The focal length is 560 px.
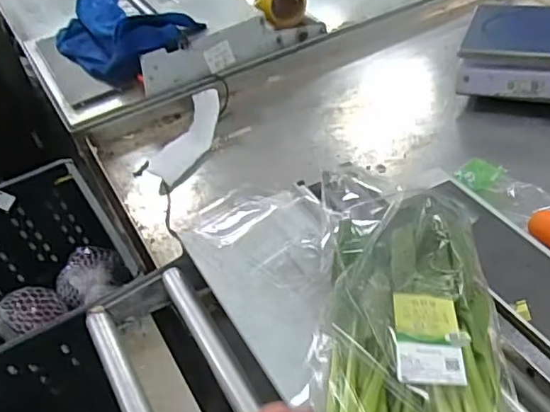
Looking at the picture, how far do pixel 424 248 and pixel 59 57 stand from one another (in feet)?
3.248

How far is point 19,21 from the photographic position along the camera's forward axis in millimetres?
1596

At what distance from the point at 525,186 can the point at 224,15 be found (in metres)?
0.707

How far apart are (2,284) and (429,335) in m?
0.821

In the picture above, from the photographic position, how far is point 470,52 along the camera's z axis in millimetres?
1017

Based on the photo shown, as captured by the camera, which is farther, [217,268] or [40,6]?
[40,6]

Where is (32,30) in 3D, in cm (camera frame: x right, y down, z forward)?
(-57.6, -41.4, 154.0)

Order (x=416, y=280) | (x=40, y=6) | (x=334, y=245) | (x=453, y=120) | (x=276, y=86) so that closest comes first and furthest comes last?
1. (x=416, y=280)
2. (x=334, y=245)
3. (x=453, y=120)
4. (x=276, y=86)
5. (x=40, y=6)

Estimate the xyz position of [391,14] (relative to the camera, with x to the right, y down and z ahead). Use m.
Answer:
(0.274, -0.435, 1.337)

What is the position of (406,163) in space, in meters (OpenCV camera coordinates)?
(0.229, -0.072, 0.968)

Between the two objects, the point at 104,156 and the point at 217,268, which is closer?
the point at 217,268

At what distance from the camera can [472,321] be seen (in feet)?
1.689

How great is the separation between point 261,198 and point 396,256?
234 mm

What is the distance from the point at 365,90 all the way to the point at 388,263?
0.677m

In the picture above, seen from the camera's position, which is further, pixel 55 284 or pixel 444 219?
pixel 55 284

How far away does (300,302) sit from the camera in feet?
2.065

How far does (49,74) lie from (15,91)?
842mm

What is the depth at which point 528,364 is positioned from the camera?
20.39 inches

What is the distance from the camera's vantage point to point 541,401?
0.504 meters

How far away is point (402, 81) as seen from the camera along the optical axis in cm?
118.2

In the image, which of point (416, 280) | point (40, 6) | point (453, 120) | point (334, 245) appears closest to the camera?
point (416, 280)

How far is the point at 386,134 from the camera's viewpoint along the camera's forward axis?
40.89 inches

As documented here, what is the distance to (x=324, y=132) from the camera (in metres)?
1.072
